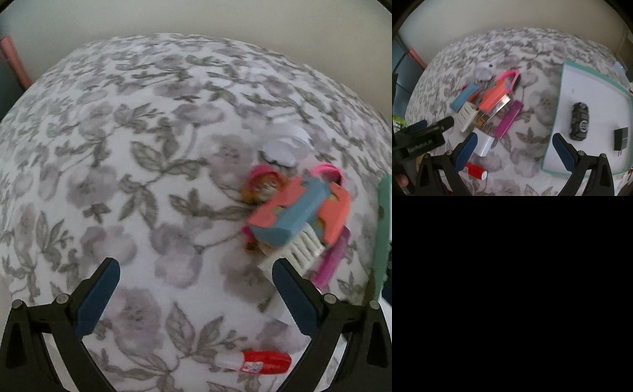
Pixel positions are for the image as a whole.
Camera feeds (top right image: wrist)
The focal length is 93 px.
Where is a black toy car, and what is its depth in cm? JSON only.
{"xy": [579, 120], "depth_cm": 12.6}
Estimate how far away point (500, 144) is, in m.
0.166
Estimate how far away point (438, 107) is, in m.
0.239
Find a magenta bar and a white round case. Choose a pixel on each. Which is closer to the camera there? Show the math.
Magenta bar: pixel (509, 119), depth ≈ 17.4 cm
White round case: pixel (483, 71), depth ≈ 21.1 cm
Compare the depths: 17.4 < 21.1
Answer: magenta bar
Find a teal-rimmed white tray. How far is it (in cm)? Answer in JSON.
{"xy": [560, 114], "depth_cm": 16.4}
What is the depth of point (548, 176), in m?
0.125
